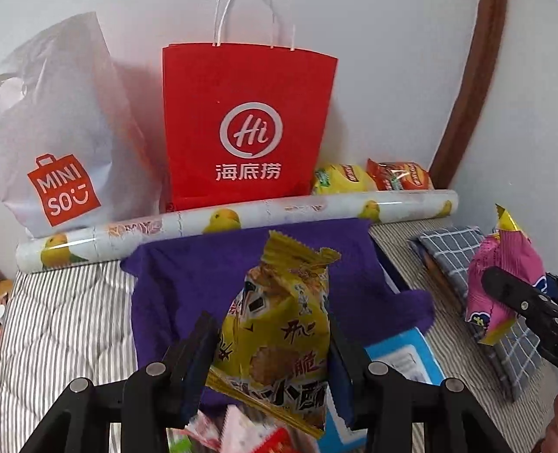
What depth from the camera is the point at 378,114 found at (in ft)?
1.74

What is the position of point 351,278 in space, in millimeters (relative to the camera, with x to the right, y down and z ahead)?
(104, 72, 370)

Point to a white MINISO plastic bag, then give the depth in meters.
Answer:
(58, 144), 0.221 meters

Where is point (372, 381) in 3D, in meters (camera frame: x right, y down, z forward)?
(0.028, 0.044, 0.065)

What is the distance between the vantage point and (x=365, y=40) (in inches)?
15.75

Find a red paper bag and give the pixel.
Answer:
(247,131)

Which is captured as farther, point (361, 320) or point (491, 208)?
point (491, 208)

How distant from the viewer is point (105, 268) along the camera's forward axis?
323mm

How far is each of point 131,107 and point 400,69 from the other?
0.53 metres

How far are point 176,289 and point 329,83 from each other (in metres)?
0.34

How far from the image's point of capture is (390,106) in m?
0.52

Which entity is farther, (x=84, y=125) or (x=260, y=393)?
(x=84, y=125)

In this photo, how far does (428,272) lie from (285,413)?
416 millimetres

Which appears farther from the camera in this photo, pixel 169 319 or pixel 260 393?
pixel 169 319

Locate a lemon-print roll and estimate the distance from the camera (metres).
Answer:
[236,222], 0.361 metres

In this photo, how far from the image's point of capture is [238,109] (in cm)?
31.8

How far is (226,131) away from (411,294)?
1.072 ft

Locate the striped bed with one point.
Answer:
(58,331)

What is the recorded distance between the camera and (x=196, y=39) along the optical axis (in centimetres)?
32.3

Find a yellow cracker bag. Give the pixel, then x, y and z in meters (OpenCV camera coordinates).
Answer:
[284, 326], at (0.002, 0.034, 0.087)

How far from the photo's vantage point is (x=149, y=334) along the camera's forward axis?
22.7cm

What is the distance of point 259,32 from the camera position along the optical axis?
1.141 ft

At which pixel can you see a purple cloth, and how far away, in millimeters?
[201, 283], 324 millimeters
